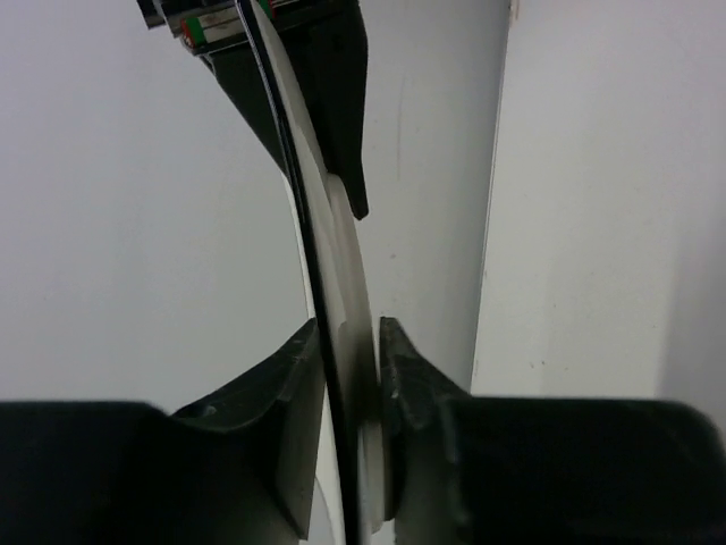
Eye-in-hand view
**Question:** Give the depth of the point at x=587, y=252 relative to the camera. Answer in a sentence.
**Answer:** I'd estimate 445 millimeters.

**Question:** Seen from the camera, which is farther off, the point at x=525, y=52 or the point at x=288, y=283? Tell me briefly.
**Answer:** Farther: the point at x=288, y=283

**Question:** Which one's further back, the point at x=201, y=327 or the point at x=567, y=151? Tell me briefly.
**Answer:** the point at x=201, y=327

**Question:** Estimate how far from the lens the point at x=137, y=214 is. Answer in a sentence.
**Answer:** That's 695 millimeters.

